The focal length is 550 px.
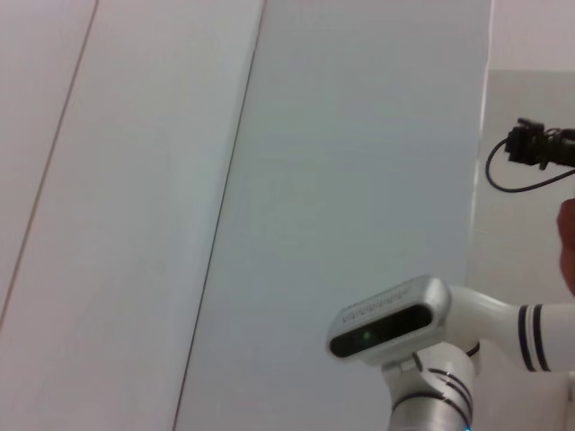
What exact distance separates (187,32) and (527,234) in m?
1.484

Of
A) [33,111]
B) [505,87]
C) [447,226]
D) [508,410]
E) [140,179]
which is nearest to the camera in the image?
[33,111]

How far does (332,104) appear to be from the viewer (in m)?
0.922

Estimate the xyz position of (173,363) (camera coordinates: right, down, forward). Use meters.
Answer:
(-0.159, 0.214, 0.810)

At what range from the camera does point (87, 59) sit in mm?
568

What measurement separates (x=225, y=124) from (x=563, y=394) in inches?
55.38

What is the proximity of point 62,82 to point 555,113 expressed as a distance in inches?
71.81

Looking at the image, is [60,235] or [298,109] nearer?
[60,235]

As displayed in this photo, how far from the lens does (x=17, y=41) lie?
478mm

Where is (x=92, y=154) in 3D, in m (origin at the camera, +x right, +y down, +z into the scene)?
(-0.202, -0.068, 0.590)

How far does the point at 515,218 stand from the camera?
187.1 cm

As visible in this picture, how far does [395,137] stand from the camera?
2.886 feet

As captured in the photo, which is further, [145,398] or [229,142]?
[229,142]

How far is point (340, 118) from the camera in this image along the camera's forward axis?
0.911 meters

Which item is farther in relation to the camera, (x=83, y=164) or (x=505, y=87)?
(x=505, y=87)

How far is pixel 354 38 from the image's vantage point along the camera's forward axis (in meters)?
0.950

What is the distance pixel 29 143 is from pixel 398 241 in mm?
531

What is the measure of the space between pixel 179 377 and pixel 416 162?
0.493 m

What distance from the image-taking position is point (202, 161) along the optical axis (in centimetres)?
83.4

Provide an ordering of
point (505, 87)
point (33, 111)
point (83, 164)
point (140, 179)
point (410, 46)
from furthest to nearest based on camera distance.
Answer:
point (505, 87), point (410, 46), point (140, 179), point (83, 164), point (33, 111)

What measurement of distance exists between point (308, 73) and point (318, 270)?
13.79 inches

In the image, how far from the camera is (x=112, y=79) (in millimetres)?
611

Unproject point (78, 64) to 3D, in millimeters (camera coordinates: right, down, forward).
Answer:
(-203, -155, 554)
